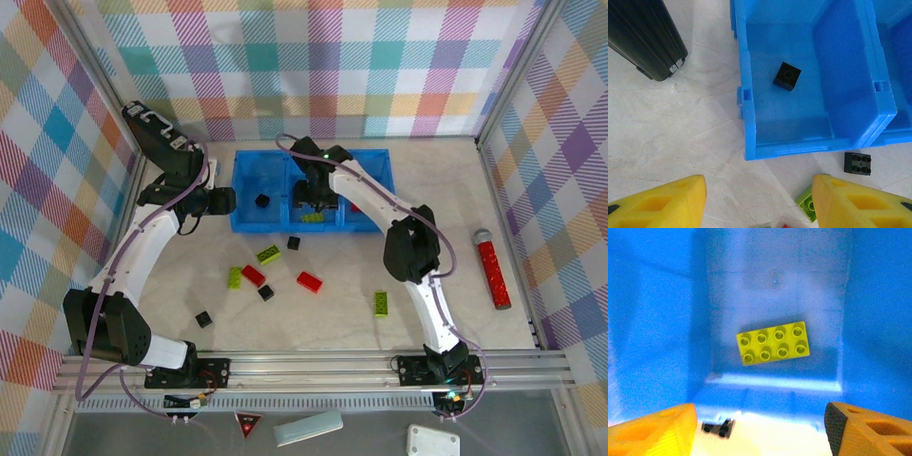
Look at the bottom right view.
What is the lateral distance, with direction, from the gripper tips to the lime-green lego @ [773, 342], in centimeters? 1.3 centimeters right
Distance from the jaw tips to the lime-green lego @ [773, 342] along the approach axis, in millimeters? Around 89 millimeters
